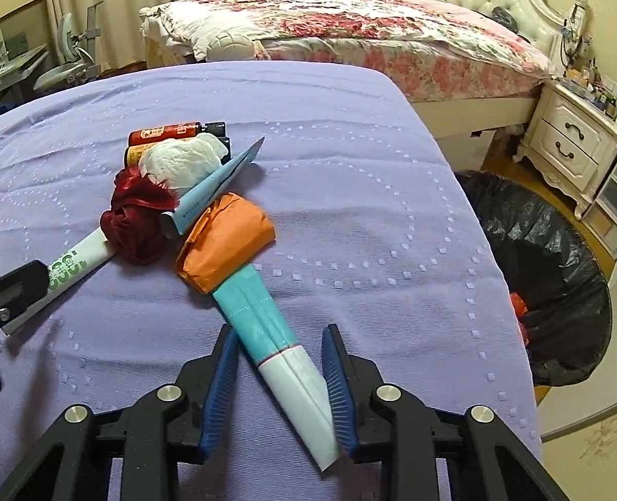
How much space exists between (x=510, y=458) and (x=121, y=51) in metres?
3.09

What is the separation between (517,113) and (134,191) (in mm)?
1697

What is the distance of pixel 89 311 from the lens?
123 millimetres

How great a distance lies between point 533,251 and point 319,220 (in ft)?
1.09

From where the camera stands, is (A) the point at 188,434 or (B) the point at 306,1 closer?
(A) the point at 188,434

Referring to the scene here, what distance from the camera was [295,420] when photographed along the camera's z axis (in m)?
0.10

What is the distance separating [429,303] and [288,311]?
66 mm

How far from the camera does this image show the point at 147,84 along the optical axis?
309mm

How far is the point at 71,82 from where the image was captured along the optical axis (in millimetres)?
1421

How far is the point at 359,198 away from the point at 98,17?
9.530 feet

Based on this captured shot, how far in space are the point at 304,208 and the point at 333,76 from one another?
235 mm

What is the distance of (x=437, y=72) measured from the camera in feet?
2.59

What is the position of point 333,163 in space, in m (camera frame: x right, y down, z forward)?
(0.017, -0.057, 0.204)

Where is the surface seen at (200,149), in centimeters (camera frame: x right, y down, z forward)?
(-5.7, -5.4, 15.5)

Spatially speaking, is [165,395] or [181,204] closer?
[165,395]

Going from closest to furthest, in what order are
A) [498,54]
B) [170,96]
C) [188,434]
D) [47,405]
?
[188,434] → [47,405] → [170,96] → [498,54]

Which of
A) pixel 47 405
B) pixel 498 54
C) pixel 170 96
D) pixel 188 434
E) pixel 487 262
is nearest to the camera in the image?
pixel 188 434

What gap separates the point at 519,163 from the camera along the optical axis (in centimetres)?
147.8

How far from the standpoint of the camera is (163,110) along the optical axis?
0.26m

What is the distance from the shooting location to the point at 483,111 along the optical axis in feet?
3.47

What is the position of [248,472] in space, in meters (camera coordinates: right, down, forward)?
(-0.019, 0.078, 0.090)

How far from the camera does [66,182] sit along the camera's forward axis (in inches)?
7.32

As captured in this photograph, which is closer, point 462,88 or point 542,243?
point 542,243
